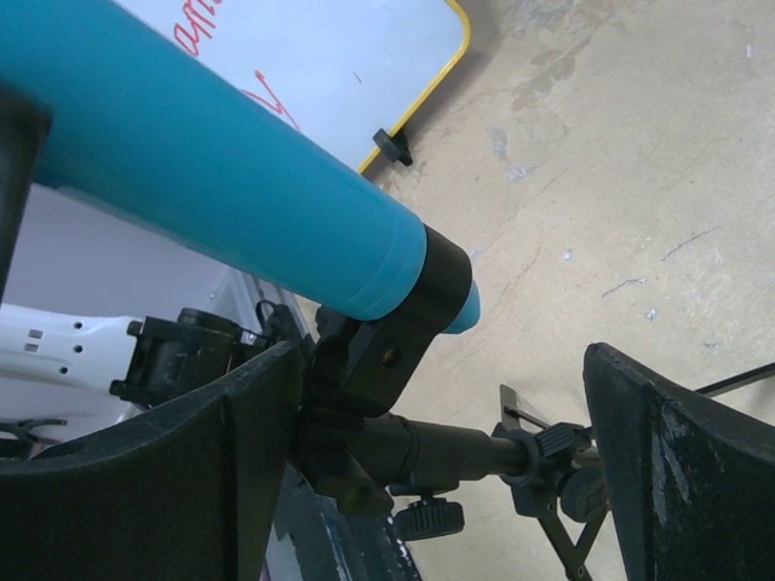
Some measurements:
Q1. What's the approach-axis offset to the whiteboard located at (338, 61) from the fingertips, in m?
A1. 0.369 m

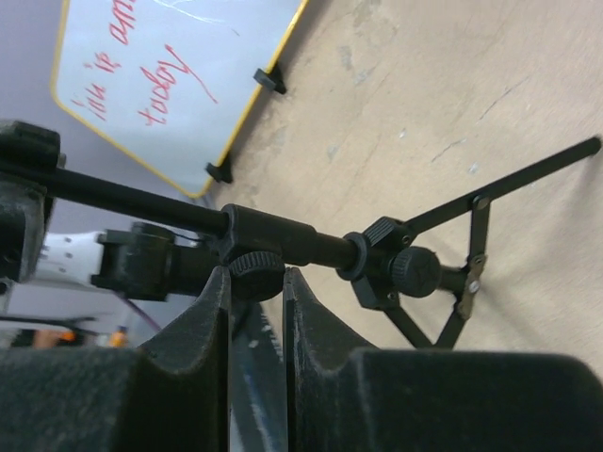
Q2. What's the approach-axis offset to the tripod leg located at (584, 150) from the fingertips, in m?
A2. 0.067 m

